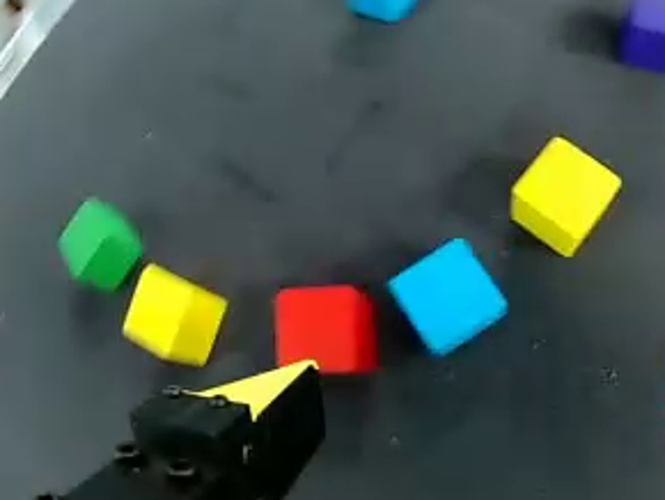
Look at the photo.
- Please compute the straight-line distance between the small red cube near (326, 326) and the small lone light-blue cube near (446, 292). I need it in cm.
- 4.5 cm
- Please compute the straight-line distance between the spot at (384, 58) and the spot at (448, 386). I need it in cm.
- 16.2 cm
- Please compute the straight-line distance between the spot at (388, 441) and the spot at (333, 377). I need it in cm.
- 3.4 cm
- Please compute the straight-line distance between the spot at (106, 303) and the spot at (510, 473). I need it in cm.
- 21.5 cm
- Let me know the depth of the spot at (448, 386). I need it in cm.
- 18.1 cm
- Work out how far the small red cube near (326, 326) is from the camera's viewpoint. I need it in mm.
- 174 mm
